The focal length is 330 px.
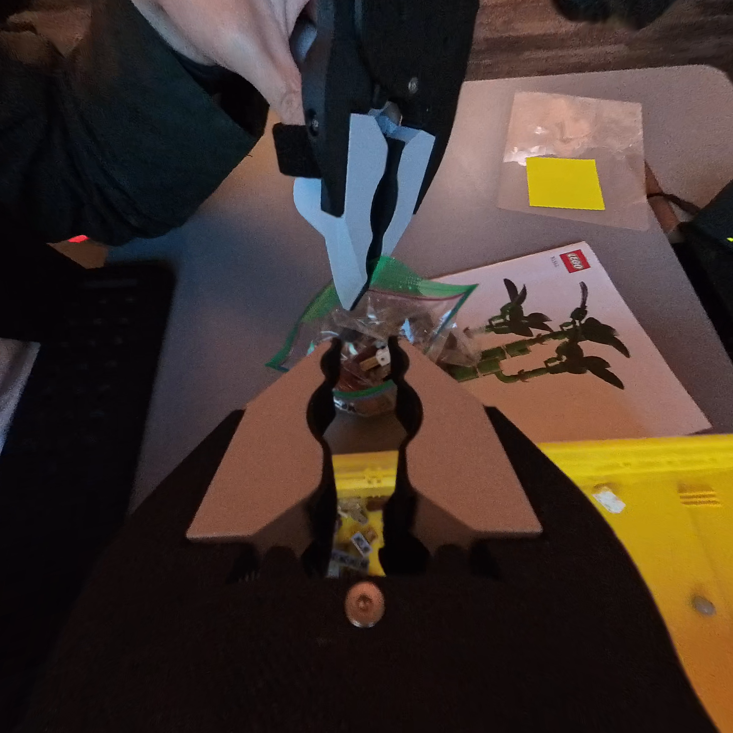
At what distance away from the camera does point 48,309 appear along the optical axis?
30.5 cm

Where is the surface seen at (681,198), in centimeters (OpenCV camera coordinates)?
(33.7, -17.9, 35.6)

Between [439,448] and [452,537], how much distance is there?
0.021m

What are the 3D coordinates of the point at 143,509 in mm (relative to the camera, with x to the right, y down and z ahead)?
(-45, 29, 68)

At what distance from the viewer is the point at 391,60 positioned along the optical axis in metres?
0.134

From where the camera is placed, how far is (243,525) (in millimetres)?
65

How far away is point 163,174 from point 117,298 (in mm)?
121

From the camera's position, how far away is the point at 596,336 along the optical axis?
11.59 inches

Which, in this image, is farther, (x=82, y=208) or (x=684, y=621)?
(x=82, y=208)

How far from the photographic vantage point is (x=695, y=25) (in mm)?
1748

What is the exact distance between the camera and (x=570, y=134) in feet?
1.327

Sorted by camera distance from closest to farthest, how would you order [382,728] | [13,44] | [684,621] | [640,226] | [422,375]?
[382,728] → [422,375] → [684,621] → [13,44] → [640,226]

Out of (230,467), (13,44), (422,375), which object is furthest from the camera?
(13,44)

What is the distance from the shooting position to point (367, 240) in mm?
180

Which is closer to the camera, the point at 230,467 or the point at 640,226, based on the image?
the point at 230,467

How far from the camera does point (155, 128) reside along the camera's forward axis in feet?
0.751

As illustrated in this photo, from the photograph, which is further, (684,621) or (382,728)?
(684,621)

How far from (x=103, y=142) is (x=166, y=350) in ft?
0.530

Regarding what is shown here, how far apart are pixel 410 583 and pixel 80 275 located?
410 mm

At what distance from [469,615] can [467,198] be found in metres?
0.402

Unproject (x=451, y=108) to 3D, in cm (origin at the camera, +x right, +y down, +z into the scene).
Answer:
(4.4, -13.3, 17.5)

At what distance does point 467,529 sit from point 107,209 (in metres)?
0.386

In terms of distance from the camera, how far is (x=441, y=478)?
0.242ft
